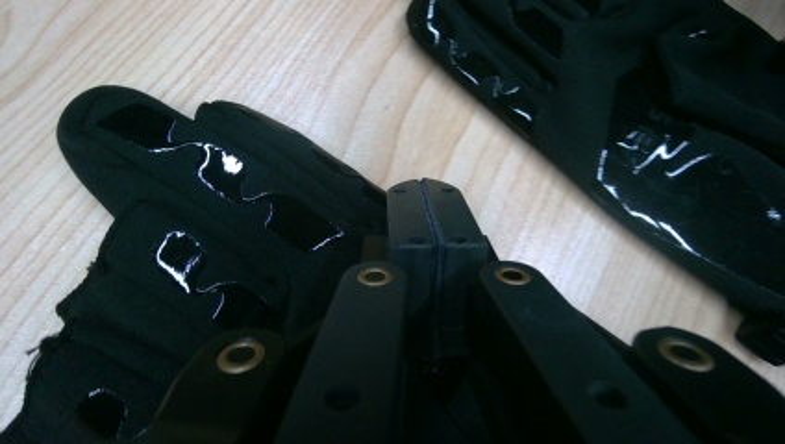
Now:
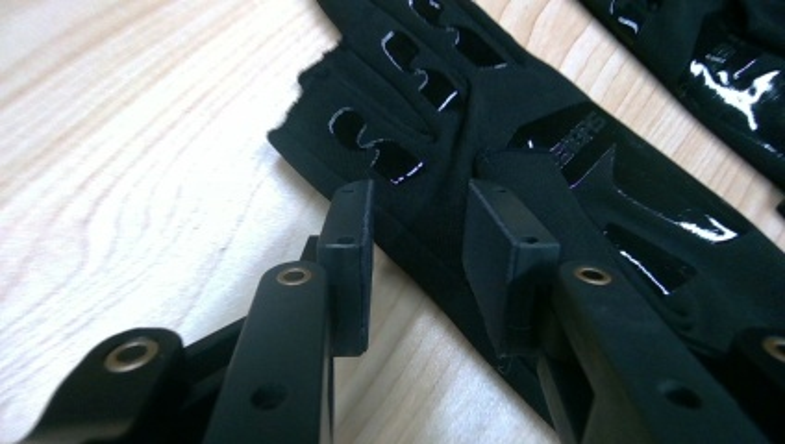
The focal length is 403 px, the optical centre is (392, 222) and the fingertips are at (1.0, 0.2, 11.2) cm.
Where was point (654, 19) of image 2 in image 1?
[551, 106]
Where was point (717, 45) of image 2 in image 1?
[633, 129]
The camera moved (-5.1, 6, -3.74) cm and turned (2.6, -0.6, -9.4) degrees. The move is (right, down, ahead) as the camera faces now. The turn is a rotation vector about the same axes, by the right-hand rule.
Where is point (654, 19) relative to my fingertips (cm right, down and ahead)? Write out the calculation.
Same point in image 1: (551, 106)
Lens distortion: small
With the camera's turn undone = (551, 106) rotated by (-2.6, 0.6, 9.4) degrees = (569, 153)
Parallax in y = 153 − 19 = 134 px
Pixels from centre = 153 − 222 = -69 px
Depth = (focal length × move down − pixels from centre × move ahead) / parallax = (403 × 6 − (-69) × (-3.74)) / 134 = (2418 − 258.06) / 134 = 2159.94 / 134 = 16.1 cm
Right of the camera ≈ 10.6 cm
Down from the camera ≈ -8.2 cm
From the fingertips = (right, down, depth) − fingertips = (10.6, -8.2, 16.1) − (1.0, 0.2, 11.2) = (9.6, -8.4, 4.9) cm
If I closed now, would that point be between the fingertips? no
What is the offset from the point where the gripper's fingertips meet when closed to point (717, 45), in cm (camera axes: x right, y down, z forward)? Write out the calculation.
Same point in image 1: (633, 129)
Lens distortion: small
With the camera's turn undone = (633, 129) rotated by (-2.6, 0.6, 9.4) degrees = (647, 188)
Parallax in y = 188 − 45 = 143 px
Pixels from centre = 188 − 222 = -34 px
Depth = (focal length × move down − pixels from centre × move ahead) / parallax = (403 × 6 − (-34) × (-3.74)) / 143 = (2418 − 127.16) / 143 = 2290.84 / 143 = 16.0 cm
Right of the camera = (x − centre x) × depth / focal length = (717 − 392) × 16.0 / 403 = 12.9 cm
Down from the camera = (y − centre y) × depth / focal length = (45 − 222) × 16.0 / 403 = -7.0 cm
From the fingertips = (right, down, depth) − fingertips = (12.9, -7.0, 16.0) − (1.0, 0.2, 11.2) = (11.9, -7.2, 4.8) cm
If I closed now, would that point be between the fingertips? no
